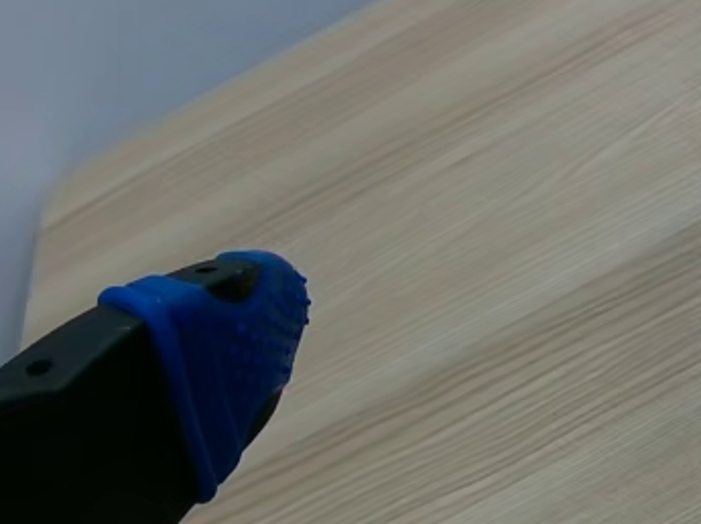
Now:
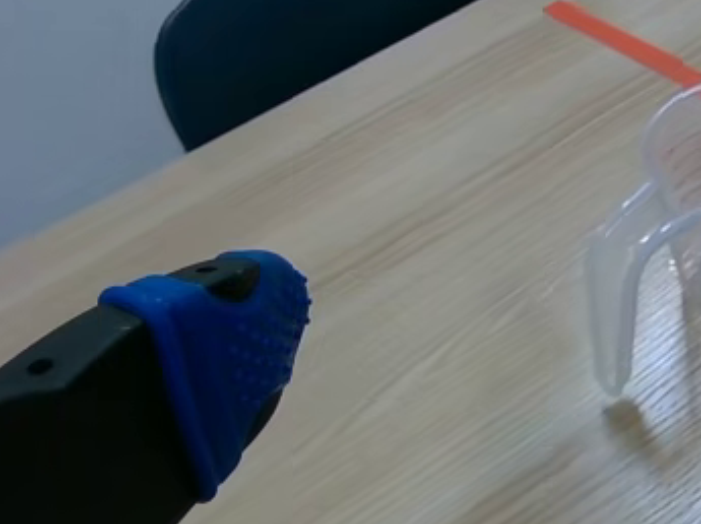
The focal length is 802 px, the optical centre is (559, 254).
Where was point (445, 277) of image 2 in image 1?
[657, 64]
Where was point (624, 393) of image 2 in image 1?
out of view
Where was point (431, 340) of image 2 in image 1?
[643, 112]
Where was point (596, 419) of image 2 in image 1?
out of view
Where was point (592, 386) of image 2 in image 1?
out of view
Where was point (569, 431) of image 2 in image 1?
out of view
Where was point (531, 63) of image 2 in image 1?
out of view
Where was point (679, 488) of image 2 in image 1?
out of view
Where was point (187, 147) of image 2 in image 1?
out of view
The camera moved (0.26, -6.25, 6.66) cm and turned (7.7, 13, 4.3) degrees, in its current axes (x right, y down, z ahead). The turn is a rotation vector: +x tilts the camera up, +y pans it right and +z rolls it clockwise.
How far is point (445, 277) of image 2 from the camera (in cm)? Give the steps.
Same point in image 1: (657, 64)
Lens distortion: small
Corrected for the turn = (657, 64) rotated by (-7.7, -13, -4.3) degrees = (464, 175)
Parallax in y = 175 − 277 = -102 px
Pixels from centre = 175 − 254 = -79 px
Depth = (focal length × move down − pixels from centre × move ahead) / parallax = (802 × (-6.25) − (-79) × 6.66) / (-102) = (-5012.5 − (-526.14)) / (-102) = -4486.36 / (-102) = 44.0 cm
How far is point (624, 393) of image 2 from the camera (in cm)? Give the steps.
Same point in image 1: out of view, so can't triangulate
Estimated depth ≈ 35.6 cm
